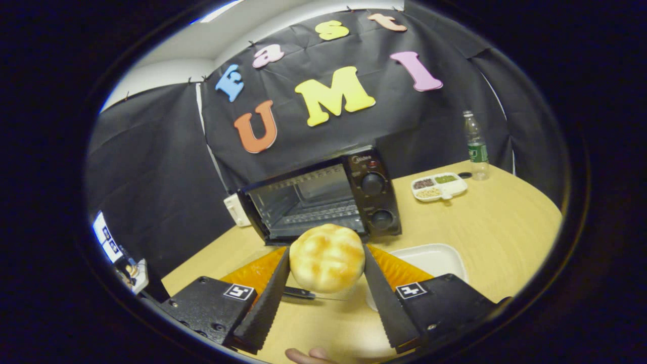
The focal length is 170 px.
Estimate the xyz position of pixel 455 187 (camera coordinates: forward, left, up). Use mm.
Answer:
(334, -351, -9)

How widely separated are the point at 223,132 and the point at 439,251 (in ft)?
4.084

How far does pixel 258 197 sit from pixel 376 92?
2.289 feet

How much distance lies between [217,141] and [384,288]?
1.239 meters

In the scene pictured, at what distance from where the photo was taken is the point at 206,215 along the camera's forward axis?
2.636ft

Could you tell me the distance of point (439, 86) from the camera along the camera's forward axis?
473mm

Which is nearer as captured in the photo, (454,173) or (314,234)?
(314,234)

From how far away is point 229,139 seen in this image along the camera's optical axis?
35.48 inches

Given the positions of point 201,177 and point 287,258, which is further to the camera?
point 201,177

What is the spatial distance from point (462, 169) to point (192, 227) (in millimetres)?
1380

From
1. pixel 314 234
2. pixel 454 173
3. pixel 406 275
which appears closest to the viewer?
pixel 406 275

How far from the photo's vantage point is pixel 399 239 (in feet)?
0.917

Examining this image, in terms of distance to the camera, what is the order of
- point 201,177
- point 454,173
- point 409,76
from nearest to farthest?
point 454,173 → point 409,76 → point 201,177

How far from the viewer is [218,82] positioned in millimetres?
784

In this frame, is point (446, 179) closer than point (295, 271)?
No

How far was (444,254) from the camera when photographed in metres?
0.182

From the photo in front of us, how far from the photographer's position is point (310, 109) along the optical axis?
728mm

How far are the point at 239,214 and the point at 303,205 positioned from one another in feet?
1.204

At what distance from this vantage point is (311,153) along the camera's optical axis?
0.791 meters

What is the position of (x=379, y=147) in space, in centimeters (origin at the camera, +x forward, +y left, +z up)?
(68.2, -24.4, 18.7)

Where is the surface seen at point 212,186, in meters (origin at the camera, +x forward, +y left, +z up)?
(0.908, 0.765, -0.012)

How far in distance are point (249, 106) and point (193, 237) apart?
38.57 inches

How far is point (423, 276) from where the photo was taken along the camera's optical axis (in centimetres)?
7.8
